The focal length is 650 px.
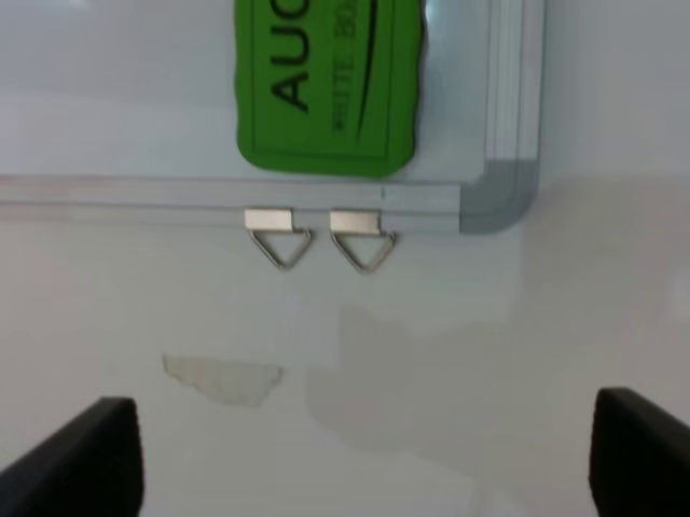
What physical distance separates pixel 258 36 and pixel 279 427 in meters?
0.166

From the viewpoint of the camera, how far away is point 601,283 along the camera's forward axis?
0.833 feet

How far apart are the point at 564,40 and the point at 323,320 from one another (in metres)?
0.142

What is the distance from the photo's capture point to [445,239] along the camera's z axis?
260mm

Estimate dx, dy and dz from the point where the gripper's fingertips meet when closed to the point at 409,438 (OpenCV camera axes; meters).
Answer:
(0.024, 0.048, 0.163)

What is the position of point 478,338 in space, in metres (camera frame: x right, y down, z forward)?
(0.053, 0.033, 0.268)

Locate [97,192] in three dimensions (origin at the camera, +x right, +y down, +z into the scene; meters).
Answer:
(-0.108, -0.029, 0.285)

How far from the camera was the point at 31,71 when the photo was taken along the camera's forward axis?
10.91 inches

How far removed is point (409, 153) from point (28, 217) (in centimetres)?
17.7

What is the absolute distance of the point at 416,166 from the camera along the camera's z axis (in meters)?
0.252

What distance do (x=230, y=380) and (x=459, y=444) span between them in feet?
0.341

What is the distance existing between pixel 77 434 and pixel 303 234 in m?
0.173

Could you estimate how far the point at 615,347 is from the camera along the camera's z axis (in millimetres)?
259

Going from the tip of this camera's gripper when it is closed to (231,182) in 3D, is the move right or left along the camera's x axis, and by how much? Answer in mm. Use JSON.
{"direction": "left", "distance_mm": 50}

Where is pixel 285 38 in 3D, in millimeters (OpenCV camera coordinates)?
(-22, -76, 227)

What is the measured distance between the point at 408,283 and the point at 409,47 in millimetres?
93

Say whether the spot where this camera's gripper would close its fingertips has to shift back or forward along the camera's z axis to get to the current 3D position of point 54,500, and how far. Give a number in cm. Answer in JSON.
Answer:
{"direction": "back", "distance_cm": 3.1}

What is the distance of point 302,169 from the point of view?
0.785 ft

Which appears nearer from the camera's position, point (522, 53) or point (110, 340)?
point (522, 53)

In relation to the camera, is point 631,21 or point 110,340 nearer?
point 631,21

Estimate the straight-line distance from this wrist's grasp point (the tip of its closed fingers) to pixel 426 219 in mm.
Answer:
144

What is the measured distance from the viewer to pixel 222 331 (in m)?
0.290

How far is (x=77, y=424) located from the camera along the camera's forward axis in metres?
0.105

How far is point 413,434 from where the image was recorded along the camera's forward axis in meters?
0.282
